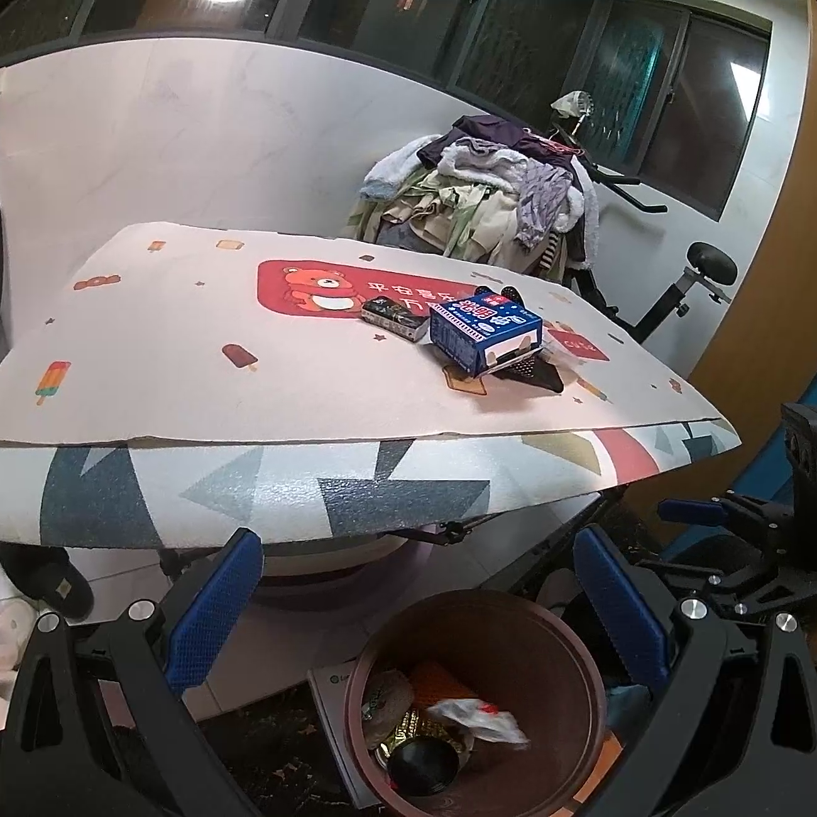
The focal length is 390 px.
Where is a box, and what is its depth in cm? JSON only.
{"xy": [486, 333], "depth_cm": 32.8}
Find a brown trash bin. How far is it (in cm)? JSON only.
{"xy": [503, 645], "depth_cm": 39.3}
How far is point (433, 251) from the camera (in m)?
1.01
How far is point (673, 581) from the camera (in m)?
0.15
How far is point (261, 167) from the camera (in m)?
0.96
